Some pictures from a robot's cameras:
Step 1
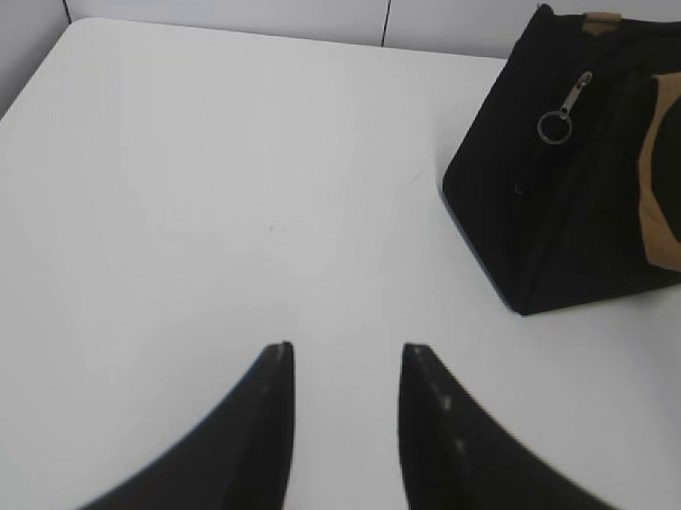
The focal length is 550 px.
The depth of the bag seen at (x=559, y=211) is 0.36 meters.
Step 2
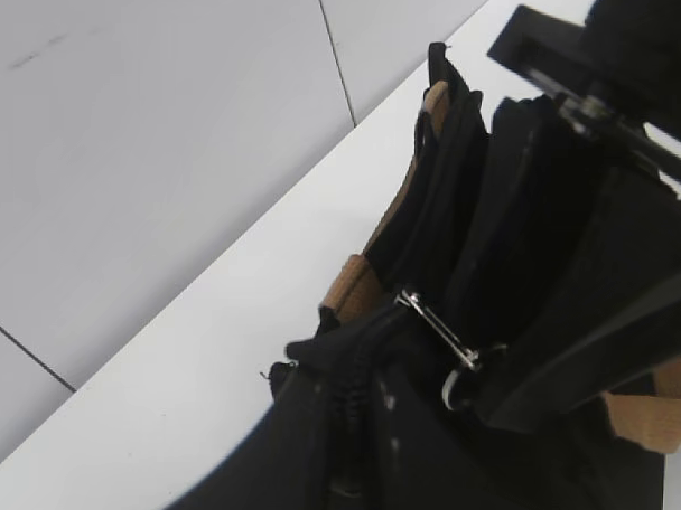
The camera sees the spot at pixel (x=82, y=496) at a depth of 0.33 meters.
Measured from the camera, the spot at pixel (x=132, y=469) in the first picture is 0.31 meters away.
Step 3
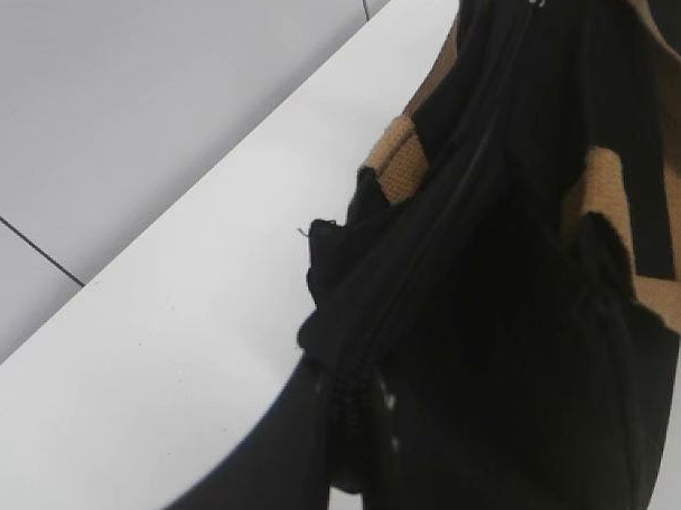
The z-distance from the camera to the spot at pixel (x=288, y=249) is 0.36 meters.
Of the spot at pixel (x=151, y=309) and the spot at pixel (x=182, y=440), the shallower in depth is the spot at pixel (x=182, y=440).
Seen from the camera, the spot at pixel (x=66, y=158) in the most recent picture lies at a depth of 0.41 meters.
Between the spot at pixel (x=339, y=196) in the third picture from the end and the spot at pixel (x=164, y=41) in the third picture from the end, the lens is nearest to the spot at pixel (x=339, y=196) in the third picture from the end.
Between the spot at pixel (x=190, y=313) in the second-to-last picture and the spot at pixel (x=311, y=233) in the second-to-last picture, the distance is 0.11 meters.
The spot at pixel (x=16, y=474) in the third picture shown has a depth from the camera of 0.32 meters.
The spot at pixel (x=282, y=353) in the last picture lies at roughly 0.32 meters from the camera.
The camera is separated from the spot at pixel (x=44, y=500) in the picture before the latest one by 0.33 meters.
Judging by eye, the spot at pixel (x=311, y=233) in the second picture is 0.43 meters from the camera.
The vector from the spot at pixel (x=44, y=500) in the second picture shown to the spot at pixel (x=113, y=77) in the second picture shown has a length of 0.28 meters.
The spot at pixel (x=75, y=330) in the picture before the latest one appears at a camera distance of 0.44 meters.
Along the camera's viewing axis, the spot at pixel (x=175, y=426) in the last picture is 0.31 meters out.
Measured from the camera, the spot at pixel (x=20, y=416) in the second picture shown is 0.43 meters away.
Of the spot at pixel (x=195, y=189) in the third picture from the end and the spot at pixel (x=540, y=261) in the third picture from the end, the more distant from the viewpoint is the spot at pixel (x=195, y=189) in the third picture from the end.
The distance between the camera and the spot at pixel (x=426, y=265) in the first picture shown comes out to 0.44 meters.
